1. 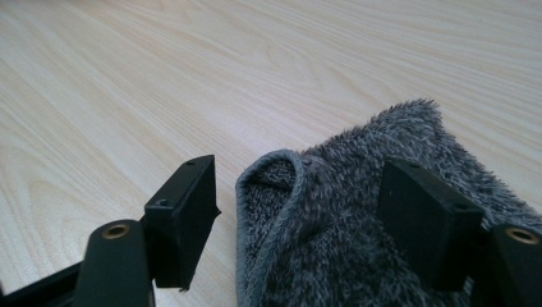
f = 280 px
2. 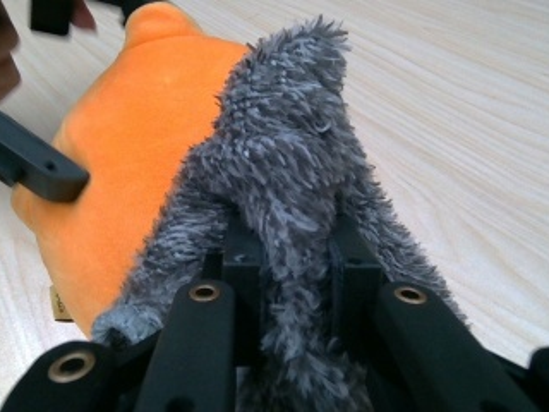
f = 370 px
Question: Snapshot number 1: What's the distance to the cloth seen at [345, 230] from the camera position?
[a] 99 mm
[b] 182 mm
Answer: [a] 99 mm

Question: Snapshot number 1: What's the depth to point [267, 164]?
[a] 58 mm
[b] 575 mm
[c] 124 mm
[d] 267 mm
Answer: [c] 124 mm

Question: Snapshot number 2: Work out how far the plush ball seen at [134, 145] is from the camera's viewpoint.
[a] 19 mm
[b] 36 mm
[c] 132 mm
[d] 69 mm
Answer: [c] 132 mm

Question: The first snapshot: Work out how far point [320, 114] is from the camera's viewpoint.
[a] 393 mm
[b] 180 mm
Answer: [b] 180 mm

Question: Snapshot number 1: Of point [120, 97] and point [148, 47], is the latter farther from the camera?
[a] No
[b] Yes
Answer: [b] Yes

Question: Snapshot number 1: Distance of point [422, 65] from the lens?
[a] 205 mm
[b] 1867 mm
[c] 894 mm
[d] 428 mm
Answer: [a] 205 mm

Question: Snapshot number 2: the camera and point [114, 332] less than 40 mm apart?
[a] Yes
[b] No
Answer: [b] No

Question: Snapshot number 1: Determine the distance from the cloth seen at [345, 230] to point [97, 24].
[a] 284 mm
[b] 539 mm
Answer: [a] 284 mm

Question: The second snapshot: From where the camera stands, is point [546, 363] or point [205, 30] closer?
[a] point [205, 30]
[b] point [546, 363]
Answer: [b] point [546, 363]

